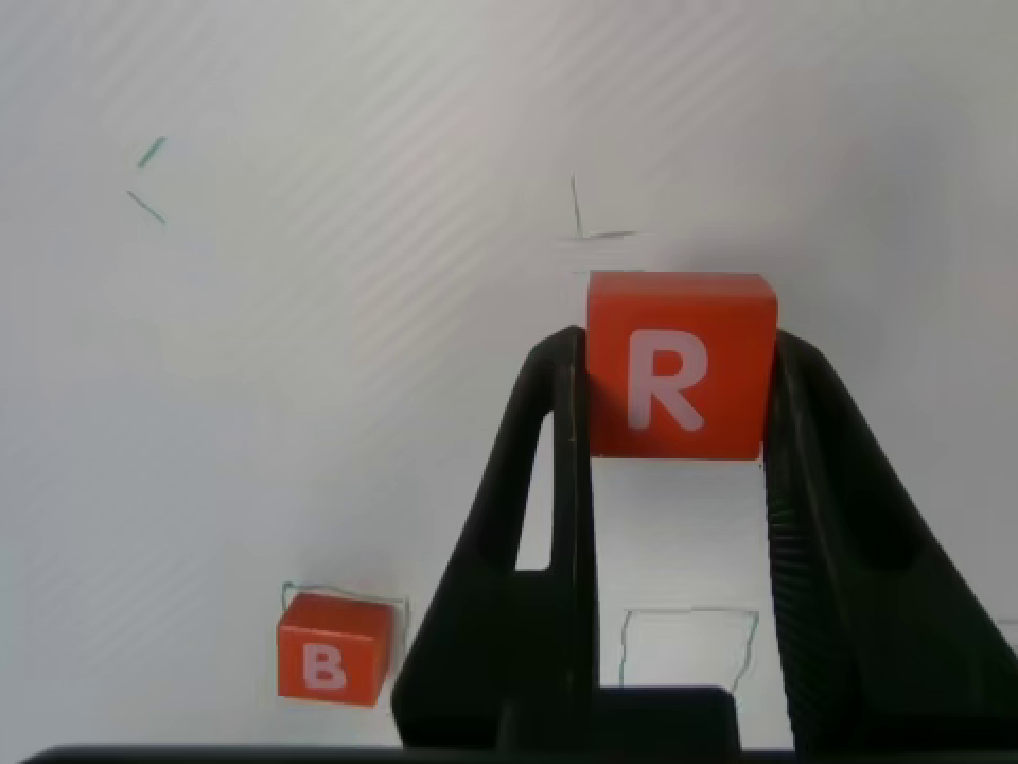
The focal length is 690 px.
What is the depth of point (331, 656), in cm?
20.6
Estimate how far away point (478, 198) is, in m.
0.170
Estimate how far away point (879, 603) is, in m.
0.073
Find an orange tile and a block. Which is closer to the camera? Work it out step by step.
Orange tile: pixel (334, 633), depth ≈ 20.4 cm
Block: pixel (677, 325), depth ≈ 10.8 cm
Depths: 10.8 < 20.4
Closer to the camera: block
